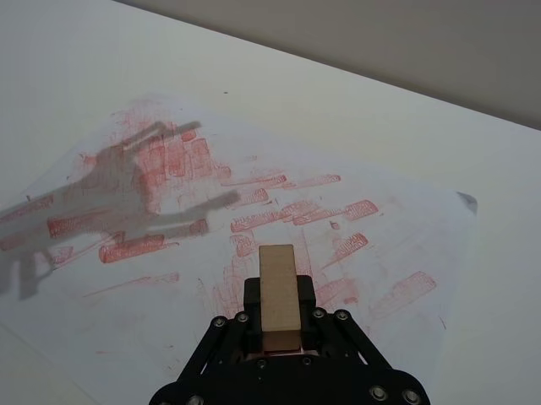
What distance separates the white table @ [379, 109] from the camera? I'd say 28.2 centimeters.
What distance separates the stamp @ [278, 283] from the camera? I'd say 15.8 centimeters.
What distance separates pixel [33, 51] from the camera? I'd say 36.9 centimeters.
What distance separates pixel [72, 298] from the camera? I'd say 19.5 centimeters.
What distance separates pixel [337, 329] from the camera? I'd say 13.9 centimeters.
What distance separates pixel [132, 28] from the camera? I'd say 39.1 centimeters.
